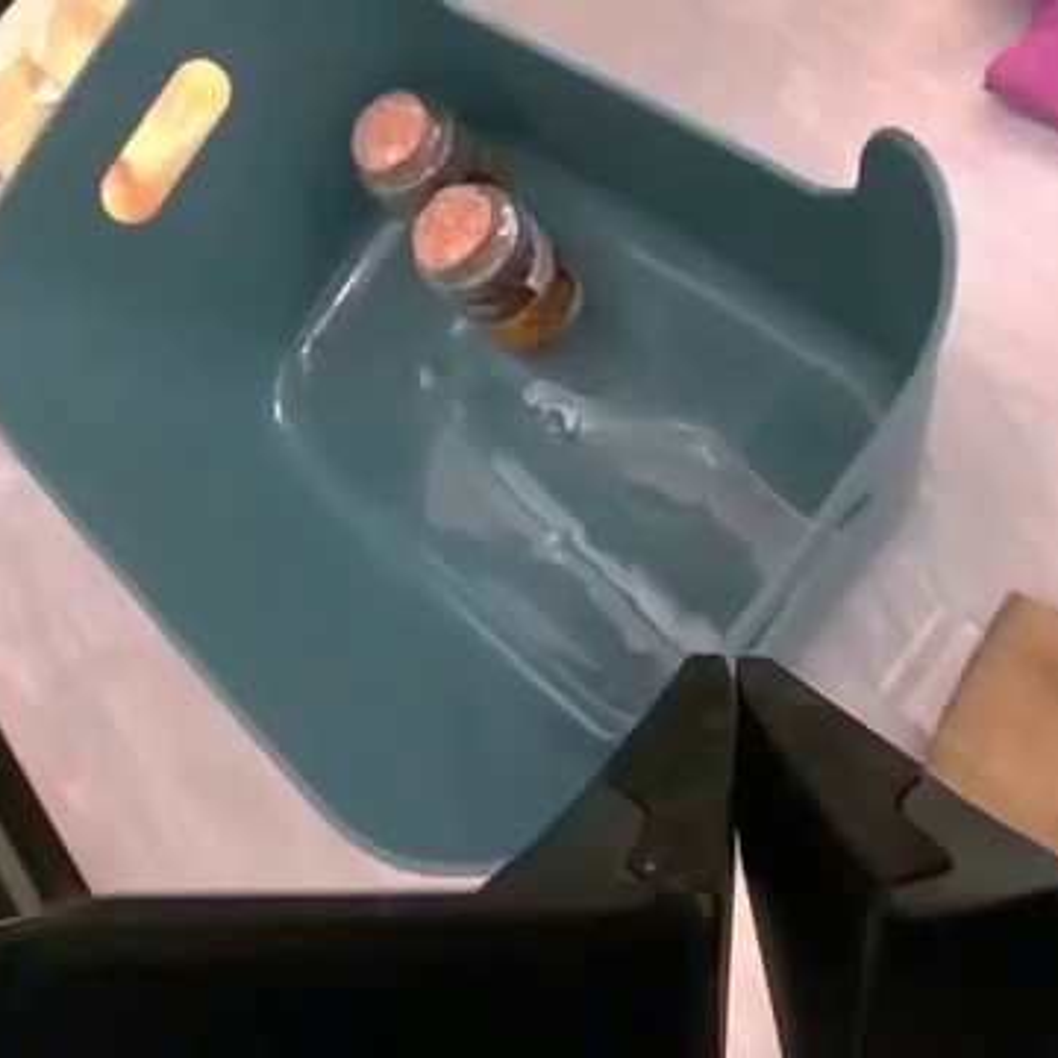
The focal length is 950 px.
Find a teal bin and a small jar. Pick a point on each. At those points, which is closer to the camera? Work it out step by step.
Teal bin: pixel (433, 527), depth: about 34.2 cm
Small jar: pixel (492, 265), depth: about 29.6 cm
Compare the depths: 29.6 < 34.2
Closer to the camera: small jar
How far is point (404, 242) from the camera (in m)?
0.370
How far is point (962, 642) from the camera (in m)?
0.277
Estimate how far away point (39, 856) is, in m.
0.392
